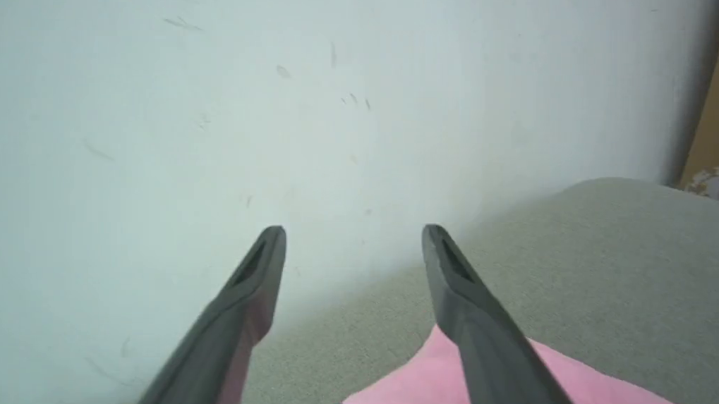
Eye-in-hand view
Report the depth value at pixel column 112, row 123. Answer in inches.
12.4 inches
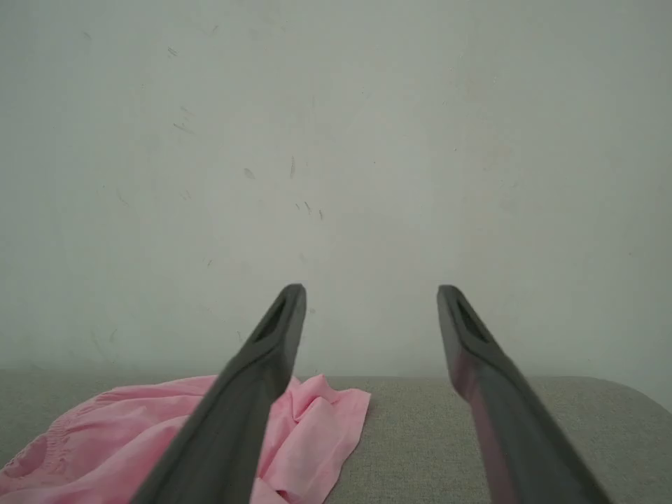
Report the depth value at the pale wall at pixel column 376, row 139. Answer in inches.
17.5 inches
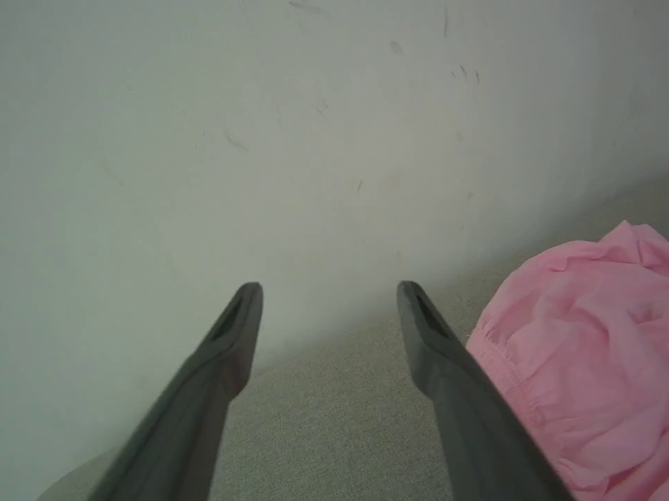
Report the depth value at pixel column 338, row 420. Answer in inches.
12.6 inches
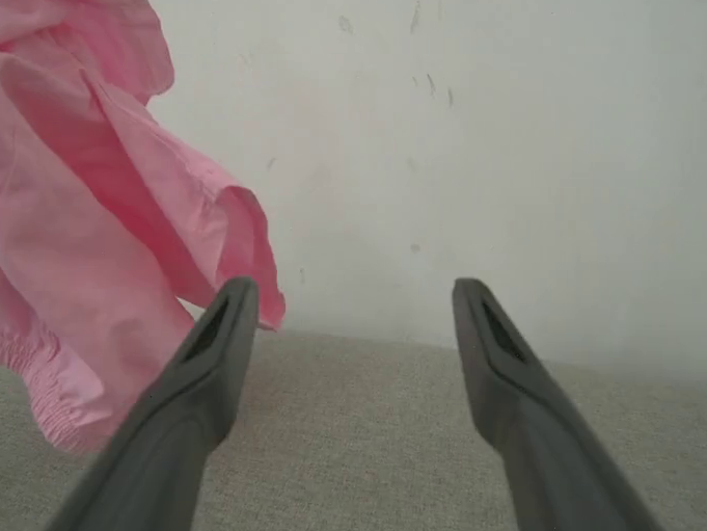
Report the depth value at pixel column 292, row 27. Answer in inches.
17.5 inches
